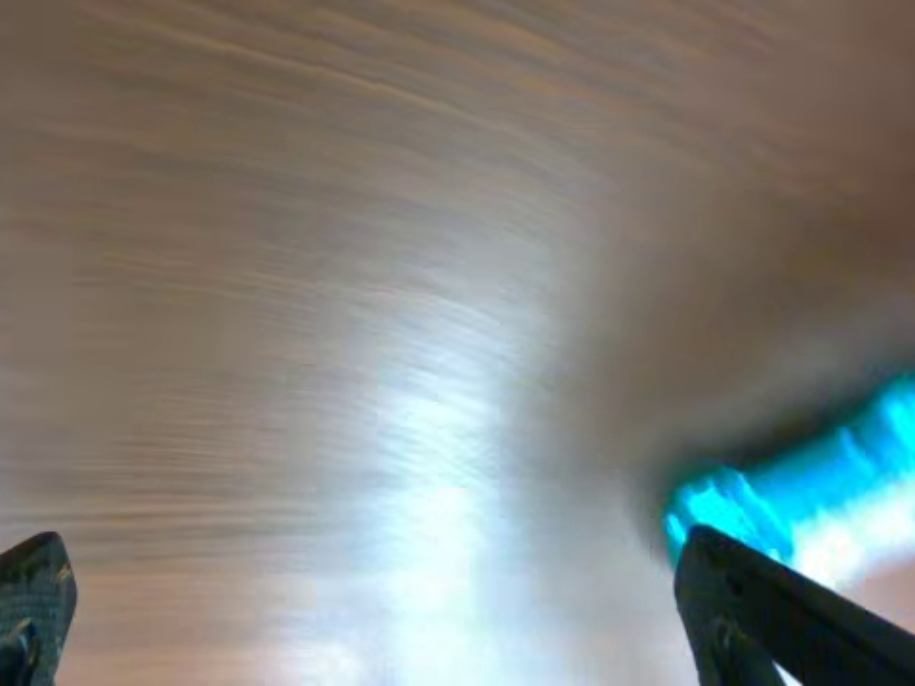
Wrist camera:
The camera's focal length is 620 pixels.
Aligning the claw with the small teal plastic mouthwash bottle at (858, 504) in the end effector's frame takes 7.9 inches to the right and 4.0 inches down.
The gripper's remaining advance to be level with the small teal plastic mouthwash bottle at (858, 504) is 5.2 inches.
